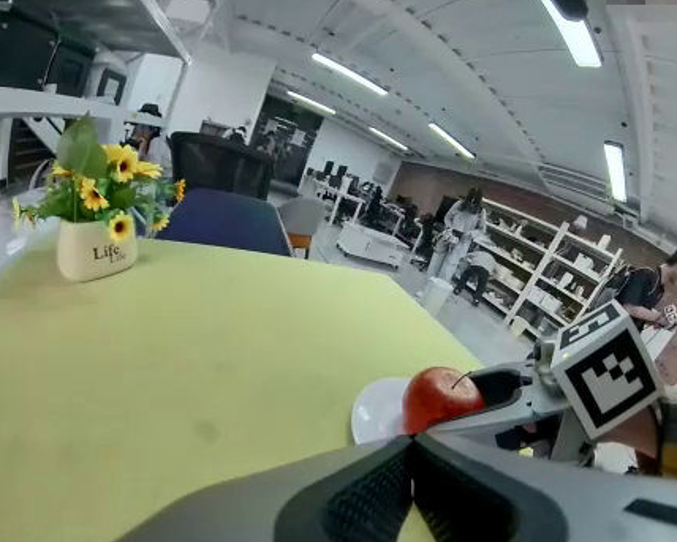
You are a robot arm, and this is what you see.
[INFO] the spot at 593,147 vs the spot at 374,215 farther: the spot at 374,215
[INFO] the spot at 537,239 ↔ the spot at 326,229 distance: 385 cm
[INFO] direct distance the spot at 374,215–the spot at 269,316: 501 cm
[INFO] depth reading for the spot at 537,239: 332 cm
